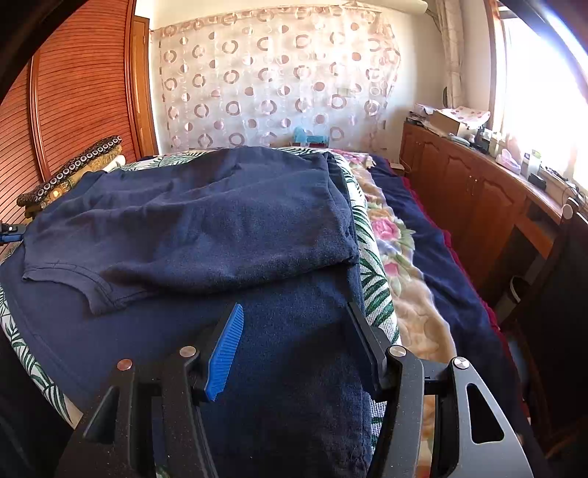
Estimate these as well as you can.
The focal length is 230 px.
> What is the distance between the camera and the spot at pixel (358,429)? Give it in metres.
0.075
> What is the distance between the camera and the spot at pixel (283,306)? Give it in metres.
0.131
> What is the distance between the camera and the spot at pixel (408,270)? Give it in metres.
0.530
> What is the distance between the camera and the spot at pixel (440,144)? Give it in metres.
1.186
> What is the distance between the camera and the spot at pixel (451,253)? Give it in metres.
0.585
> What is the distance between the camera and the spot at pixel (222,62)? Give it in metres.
1.394
